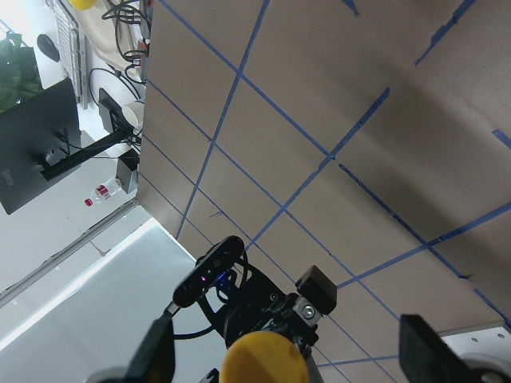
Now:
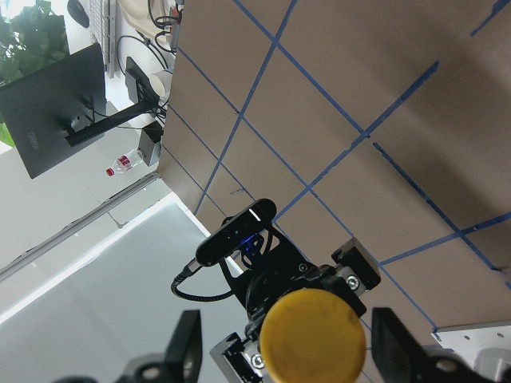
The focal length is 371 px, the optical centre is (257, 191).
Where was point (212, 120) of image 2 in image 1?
[186, 147]
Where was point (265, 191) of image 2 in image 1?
[243, 214]
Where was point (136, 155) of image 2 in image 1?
[114, 184]
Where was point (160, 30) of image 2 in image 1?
[129, 63]
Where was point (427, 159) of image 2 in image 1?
[389, 178]
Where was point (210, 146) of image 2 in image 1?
[186, 172]
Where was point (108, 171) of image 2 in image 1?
[86, 201]
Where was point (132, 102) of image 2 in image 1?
[107, 132]
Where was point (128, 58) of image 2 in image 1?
[101, 90]
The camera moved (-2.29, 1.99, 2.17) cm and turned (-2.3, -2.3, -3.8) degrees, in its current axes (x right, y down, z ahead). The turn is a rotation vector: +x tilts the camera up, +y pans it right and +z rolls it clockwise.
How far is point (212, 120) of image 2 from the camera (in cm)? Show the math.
Same point in image 1: (186, 147)
Lens distortion: small
With the camera's turn undone = (186, 147) rotated by (2.3, 2.3, 3.8) degrees = (205, 128)
Disparity in y = 128 − 120 = 8 px, too small to triangulate
Depth by eye ≈ 100.5 cm
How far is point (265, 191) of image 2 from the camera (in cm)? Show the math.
Same point in image 1: (243, 214)
Lens distortion: small
With the camera's turn undone = (243, 214) rotated by (2.3, 2.3, 3.8) degrees = (257, 199)
Disparity in x = 257 − 265 = -8 px, too small to triangulate
Depth by eye ≈ 102.3 cm
